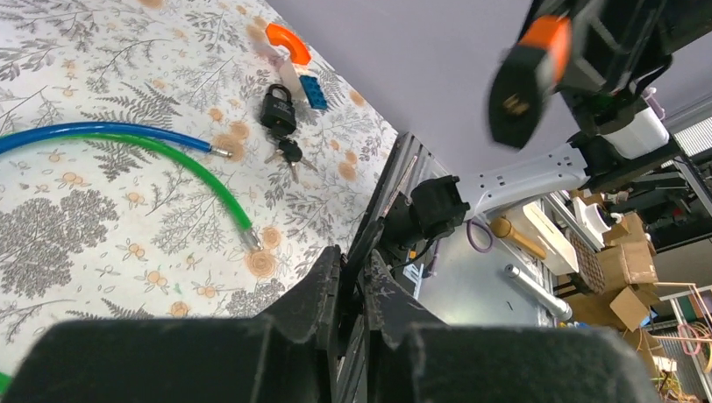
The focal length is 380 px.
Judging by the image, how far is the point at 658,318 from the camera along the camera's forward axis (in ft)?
11.66

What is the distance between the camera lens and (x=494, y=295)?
31.81 inches

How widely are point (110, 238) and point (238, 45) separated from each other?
40.8cm

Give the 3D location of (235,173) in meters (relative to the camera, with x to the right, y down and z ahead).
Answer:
(-0.166, -0.039, 0.520)

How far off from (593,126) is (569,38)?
22.0 centimetres

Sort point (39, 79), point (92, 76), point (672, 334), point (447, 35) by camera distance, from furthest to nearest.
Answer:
point (672, 334)
point (447, 35)
point (92, 76)
point (39, 79)

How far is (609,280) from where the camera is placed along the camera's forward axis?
2814 mm

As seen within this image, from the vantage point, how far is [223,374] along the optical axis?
31 mm

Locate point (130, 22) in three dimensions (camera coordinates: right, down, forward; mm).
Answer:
(-313, -248, 522)

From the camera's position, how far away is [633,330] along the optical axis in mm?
2951

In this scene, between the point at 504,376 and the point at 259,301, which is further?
the point at 259,301

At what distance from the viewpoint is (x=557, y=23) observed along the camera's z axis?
6.42 inches

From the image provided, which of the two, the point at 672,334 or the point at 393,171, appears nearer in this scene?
the point at 393,171

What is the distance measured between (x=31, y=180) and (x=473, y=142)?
78.0cm

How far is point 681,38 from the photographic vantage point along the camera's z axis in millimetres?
279

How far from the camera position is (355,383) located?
1.592 feet

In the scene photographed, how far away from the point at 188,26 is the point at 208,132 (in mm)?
200

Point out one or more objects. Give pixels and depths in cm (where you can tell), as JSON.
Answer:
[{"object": "orange cap", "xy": [545, 33], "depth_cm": 15.8}, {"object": "blue cable", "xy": [91, 127]}, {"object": "black padlock", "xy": [278, 109], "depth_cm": 59.6}, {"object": "blue brick", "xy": [313, 91], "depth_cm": 64.4}, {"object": "green cable", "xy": [202, 178]}]
